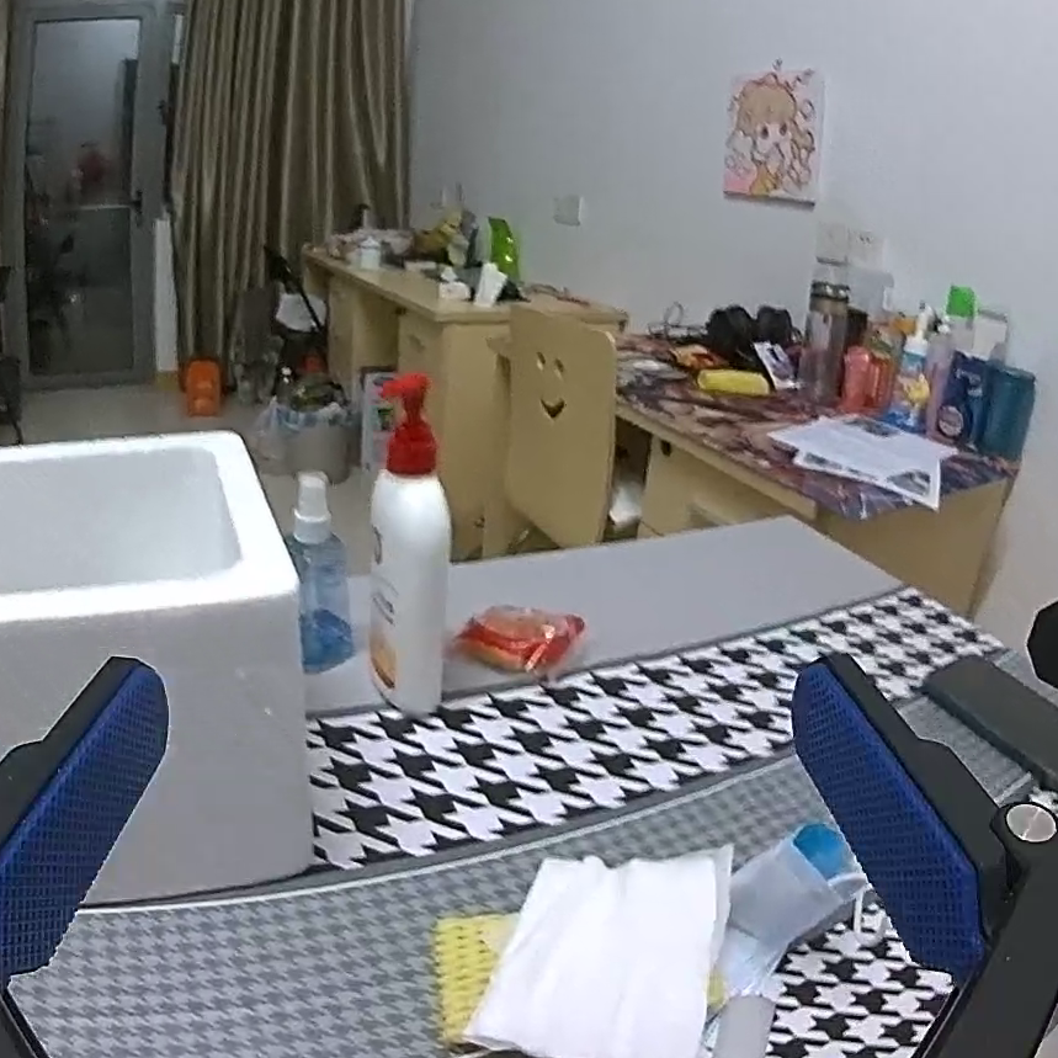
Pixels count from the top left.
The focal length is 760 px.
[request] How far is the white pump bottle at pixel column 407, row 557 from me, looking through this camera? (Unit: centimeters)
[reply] 40.0 centimeters.
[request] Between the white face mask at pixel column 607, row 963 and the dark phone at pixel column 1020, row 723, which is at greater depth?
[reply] The dark phone.
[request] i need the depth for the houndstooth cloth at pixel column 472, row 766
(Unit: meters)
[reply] 0.391 meters.
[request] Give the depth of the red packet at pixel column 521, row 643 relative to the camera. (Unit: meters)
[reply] 0.478 meters.
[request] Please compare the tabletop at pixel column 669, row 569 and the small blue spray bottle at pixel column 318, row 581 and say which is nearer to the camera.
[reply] The small blue spray bottle.
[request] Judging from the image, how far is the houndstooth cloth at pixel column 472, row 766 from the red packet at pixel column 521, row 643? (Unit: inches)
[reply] 4.1 inches.
